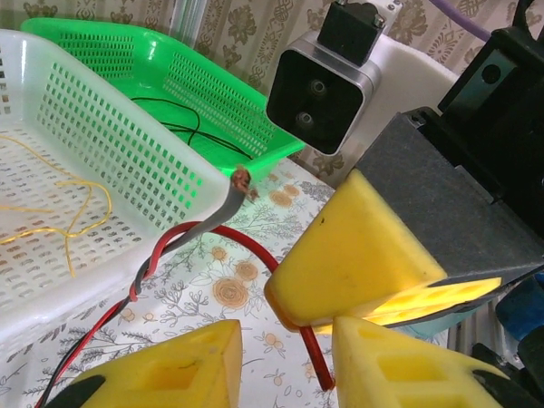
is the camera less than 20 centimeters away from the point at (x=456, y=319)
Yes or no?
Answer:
no
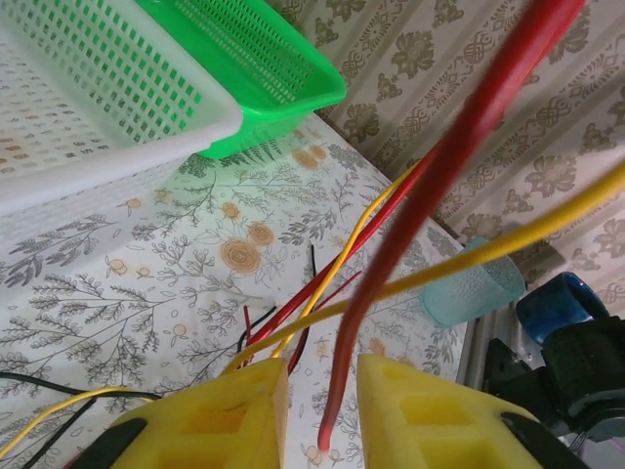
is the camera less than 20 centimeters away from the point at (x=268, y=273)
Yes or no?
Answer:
no
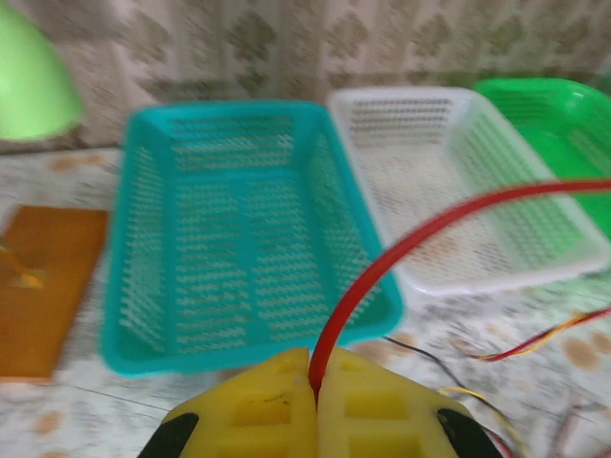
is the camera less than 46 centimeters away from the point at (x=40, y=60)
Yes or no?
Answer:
yes
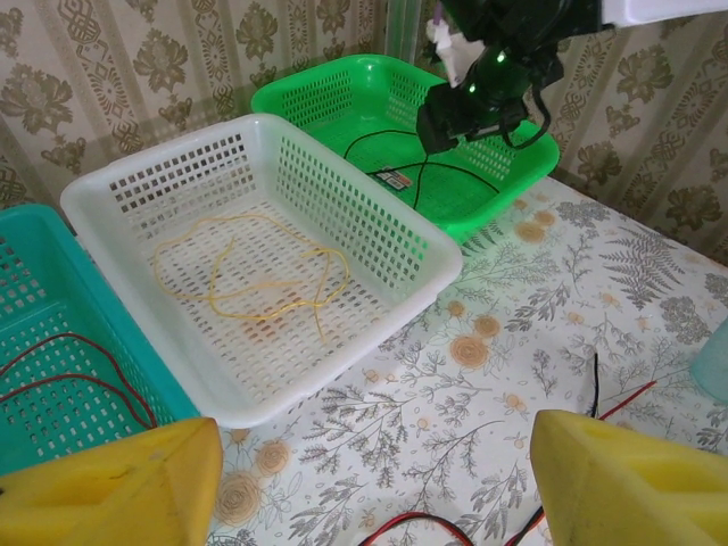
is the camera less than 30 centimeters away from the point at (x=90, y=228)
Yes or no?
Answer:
no
